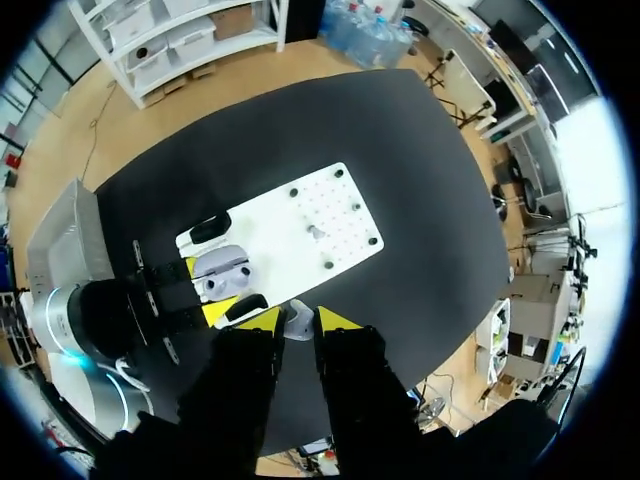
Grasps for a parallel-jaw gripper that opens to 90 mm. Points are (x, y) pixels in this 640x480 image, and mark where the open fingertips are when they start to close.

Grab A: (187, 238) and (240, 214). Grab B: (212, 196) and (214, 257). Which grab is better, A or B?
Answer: A

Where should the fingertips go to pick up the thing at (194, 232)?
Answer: [[189, 243], [240, 215]]

